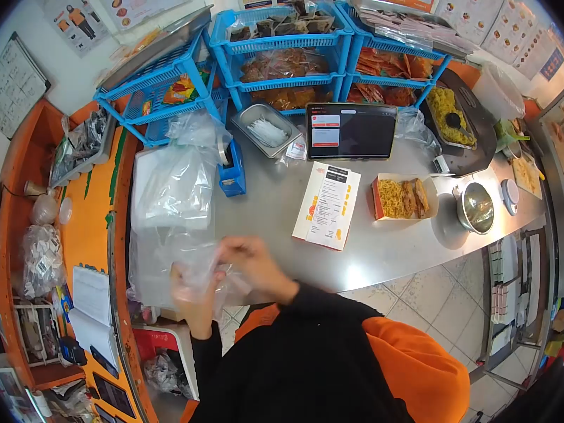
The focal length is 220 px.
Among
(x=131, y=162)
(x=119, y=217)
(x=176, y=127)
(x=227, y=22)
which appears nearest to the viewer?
(x=227, y=22)

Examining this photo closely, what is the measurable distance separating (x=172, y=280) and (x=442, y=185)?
75.0 centimetres

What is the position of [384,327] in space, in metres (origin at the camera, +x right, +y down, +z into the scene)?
(0.148, 0.168, 0.256)

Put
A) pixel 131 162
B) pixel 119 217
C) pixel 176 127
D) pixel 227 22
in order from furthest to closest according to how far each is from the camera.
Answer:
pixel 131 162 > pixel 119 217 > pixel 176 127 > pixel 227 22

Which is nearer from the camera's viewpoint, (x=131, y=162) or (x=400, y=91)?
(x=400, y=91)

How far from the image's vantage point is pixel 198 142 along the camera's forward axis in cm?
54.0

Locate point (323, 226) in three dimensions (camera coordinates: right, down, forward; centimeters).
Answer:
(8.3, 3.0, 42.8)

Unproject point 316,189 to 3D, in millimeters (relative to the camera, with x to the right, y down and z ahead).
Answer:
(72, -46, 445)

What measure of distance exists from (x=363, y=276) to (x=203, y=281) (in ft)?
1.43

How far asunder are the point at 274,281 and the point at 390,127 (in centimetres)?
51.1

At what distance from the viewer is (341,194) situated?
1.439 feet

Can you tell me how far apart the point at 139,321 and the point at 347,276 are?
109.7cm

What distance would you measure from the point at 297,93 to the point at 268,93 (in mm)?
93

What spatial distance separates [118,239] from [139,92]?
0.51 metres

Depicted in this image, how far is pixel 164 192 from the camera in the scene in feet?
1.76

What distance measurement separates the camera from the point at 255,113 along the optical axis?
596mm

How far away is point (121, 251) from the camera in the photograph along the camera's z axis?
2.063 feet

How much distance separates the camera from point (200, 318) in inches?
11.30

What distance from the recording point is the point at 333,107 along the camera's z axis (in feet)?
1.61

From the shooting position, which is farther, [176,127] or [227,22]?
[176,127]

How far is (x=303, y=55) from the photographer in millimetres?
497

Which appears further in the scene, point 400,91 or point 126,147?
point 126,147

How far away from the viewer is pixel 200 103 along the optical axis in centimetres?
47.4
